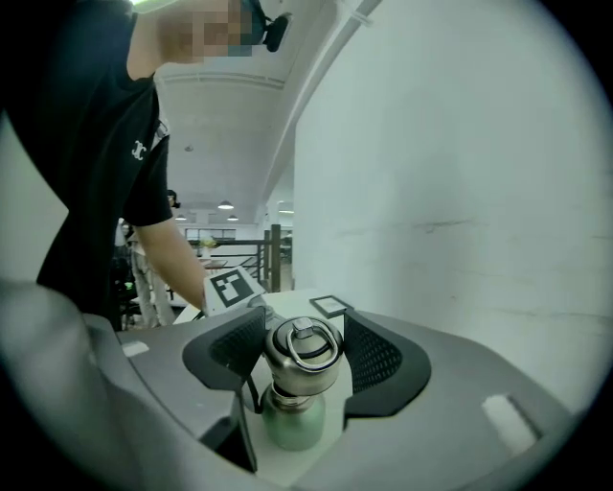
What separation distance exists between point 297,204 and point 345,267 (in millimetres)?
684

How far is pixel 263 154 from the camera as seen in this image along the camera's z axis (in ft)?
12.287

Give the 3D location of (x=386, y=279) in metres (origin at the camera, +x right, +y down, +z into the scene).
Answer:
(0.222, 0.108, 0.370)

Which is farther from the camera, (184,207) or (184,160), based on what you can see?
(184,207)

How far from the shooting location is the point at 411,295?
0.296 meters

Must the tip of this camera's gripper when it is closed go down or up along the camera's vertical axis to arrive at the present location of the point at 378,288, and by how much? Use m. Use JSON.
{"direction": "down", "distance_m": 0.087}

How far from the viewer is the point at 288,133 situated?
1360 mm

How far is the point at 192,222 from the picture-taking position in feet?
16.507

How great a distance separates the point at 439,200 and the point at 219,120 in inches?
152.82

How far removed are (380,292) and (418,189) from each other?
29.7 cm

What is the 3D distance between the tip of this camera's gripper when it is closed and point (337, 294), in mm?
528

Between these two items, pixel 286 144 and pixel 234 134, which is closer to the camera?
pixel 286 144

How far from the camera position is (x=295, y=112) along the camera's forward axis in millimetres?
1056

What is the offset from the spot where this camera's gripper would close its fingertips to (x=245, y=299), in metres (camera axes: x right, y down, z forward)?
(-0.084, 0.034, 0.090)

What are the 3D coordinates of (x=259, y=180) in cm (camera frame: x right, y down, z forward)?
(-162.8, -203.7, 455.1)

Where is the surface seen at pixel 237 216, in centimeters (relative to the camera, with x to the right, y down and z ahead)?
(-275.8, -97.4, 531.5)

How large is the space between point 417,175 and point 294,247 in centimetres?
92.8

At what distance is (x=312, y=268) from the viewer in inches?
32.03

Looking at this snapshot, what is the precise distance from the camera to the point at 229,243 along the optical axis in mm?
2159

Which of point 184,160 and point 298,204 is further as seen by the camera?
point 184,160

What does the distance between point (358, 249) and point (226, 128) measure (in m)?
3.947

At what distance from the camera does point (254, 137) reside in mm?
3061

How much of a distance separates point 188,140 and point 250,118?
1.854 meters

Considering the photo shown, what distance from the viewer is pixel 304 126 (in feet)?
3.214

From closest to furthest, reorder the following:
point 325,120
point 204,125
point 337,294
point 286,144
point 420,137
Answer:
1. point 420,137
2. point 337,294
3. point 325,120
4. point 286,144
5. point 204,125

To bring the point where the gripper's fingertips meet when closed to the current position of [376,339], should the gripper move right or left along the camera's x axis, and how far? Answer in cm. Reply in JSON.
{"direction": "right", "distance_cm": 4.1}

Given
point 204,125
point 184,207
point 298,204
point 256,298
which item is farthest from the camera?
point 184,207
